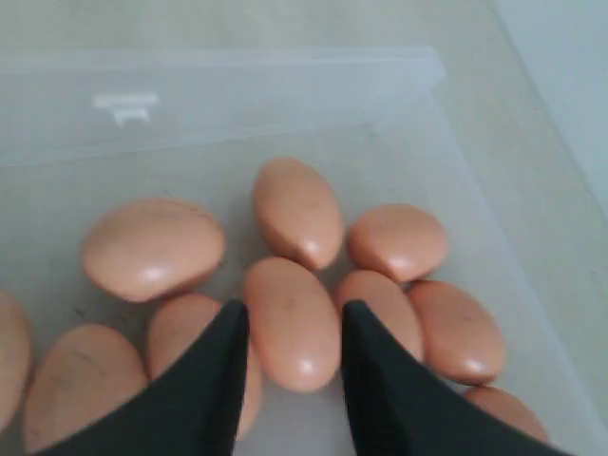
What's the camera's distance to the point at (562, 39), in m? About 0.424 m from the camera.
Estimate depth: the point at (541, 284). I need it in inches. Its depth is about 13.4 in.
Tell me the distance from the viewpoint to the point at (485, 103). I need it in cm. Close to 41.0 cm.
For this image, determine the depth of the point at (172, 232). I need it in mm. Around 187 mm.
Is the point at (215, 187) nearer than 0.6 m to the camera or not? Yes.
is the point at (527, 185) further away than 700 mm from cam No.
